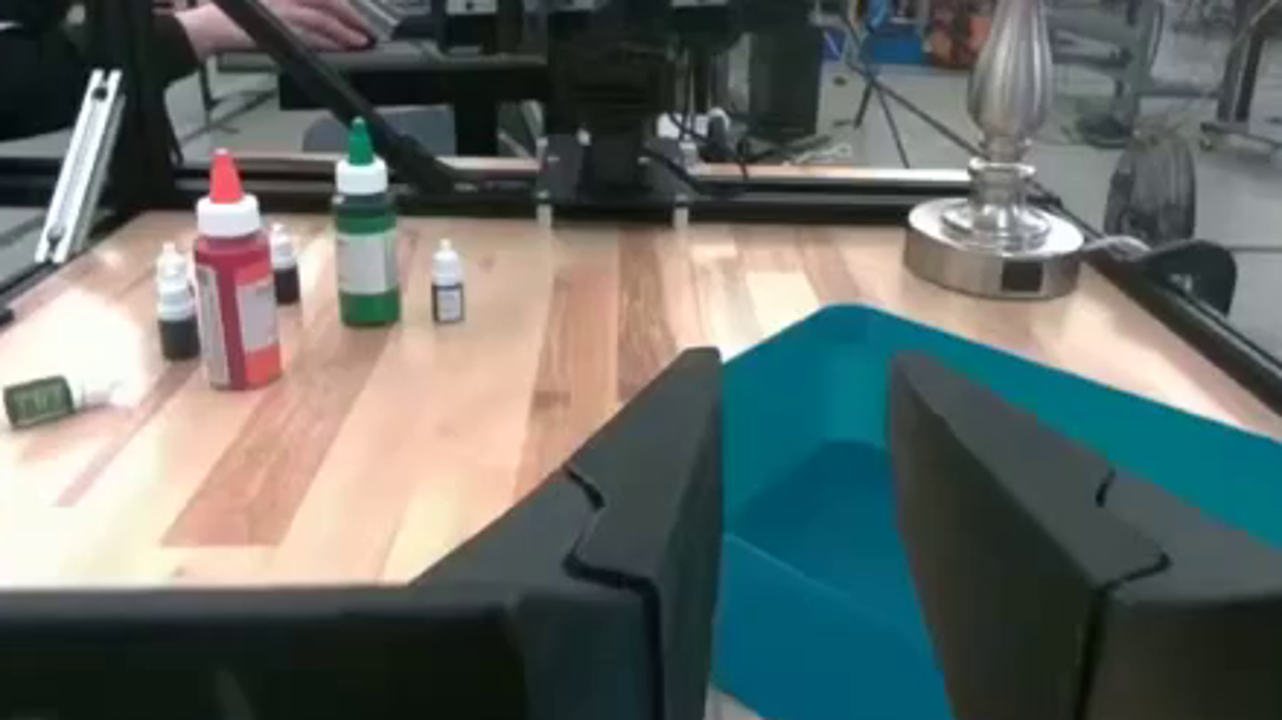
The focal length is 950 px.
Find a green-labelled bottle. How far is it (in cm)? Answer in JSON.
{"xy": [365, 205], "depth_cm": 53.4}
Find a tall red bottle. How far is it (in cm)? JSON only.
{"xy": [234, 284], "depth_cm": 46.2}
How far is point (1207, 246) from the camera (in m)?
0.661
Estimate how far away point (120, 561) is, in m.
0.355
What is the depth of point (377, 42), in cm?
110.2
